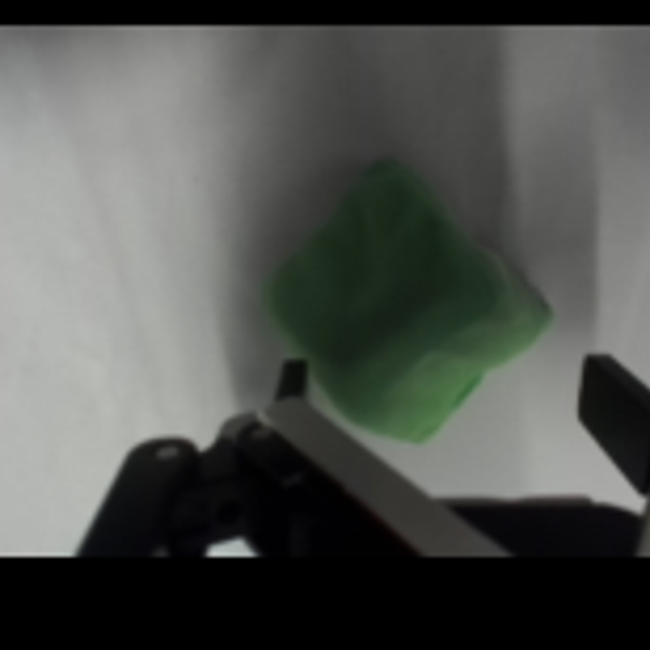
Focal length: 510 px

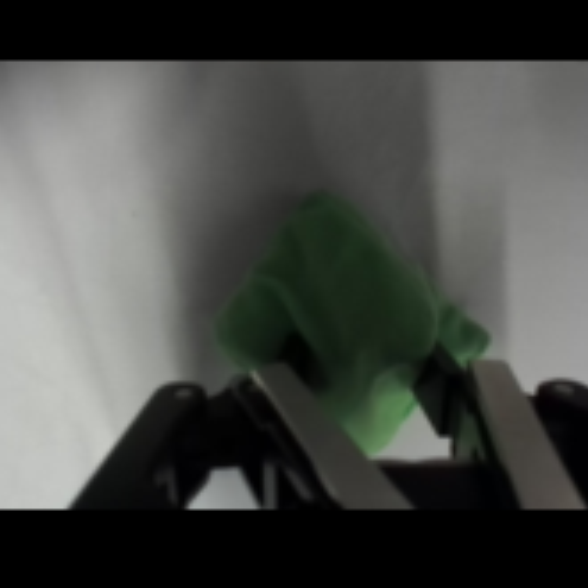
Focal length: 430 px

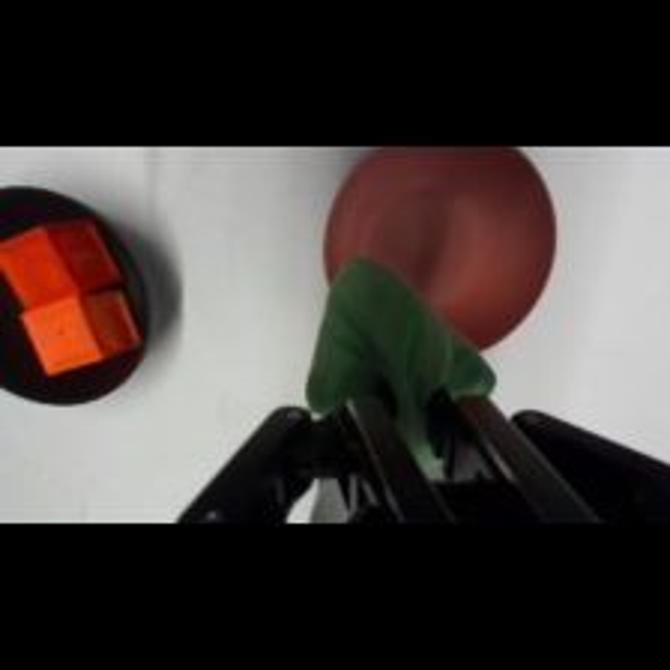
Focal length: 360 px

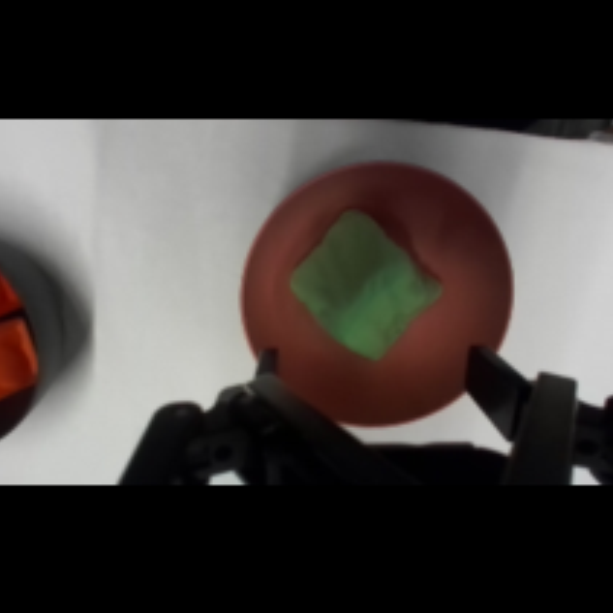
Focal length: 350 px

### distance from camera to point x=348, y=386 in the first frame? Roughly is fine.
approximately 18 cm

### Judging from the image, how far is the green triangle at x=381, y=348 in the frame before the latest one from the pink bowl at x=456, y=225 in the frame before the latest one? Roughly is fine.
approximately 23 cm

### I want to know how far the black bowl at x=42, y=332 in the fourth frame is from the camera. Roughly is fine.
approximately 24 cm

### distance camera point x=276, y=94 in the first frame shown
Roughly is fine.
approximately 18 cm

